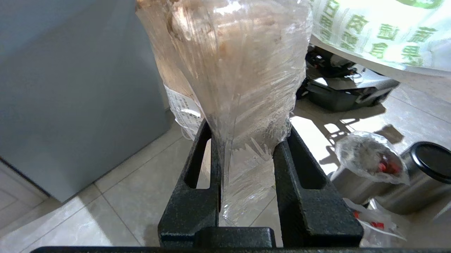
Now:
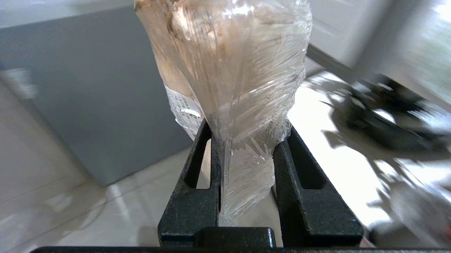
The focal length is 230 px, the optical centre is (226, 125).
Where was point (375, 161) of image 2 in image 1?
[325, 126]
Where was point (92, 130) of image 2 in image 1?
[37, 141]
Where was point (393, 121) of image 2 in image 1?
[331, 86]
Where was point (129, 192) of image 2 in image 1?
[95, 200]
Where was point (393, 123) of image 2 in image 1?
[332, 88]
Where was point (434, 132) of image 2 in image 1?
[367, 90]
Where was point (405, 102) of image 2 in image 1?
[338, 68]
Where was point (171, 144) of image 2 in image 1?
[129, 144]
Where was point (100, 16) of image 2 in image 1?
[17, 17]
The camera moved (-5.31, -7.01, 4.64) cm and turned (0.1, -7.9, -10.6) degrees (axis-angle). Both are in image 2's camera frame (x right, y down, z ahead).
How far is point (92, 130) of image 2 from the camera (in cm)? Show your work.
In image 1: (37, 141)
Lens distortion: small
Without the rotation = (37, 141) rotated by (-0.1, 7.9, 10.6) degrees = (85, 111)
Shift in y = 111 − 130 = -19 px
Pixels from centre = 111 − 125 = -14 px
Depth = (focal length × move down − pixels from centre × move ahead) / shift = (230 × (-7.01) − (-14) × 4.64) / (-19) = (-1612.3 − (-64.96)) / (-19) = -1547.34 / (-19) = 81.4 cm
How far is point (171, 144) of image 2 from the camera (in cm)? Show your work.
In image 1: (129, 144)
Lens distortion: small
Without the rotation = (129, 144) rotated by (-0.1, 7.9, 10.6) degrees = (163, 129)
Shift in y = 129 − 144 = -15 px
Pixels from centre = 129 − 125 = 4 px
Depth = (focal length × move down − pixels from centre × move ahead) / shift = (230 × (-7.01) − 4 × 4.64) / (-15) = (-1612.3 − 18.56) / (-15) = -1630.86 / (-15) = 108.7 cm
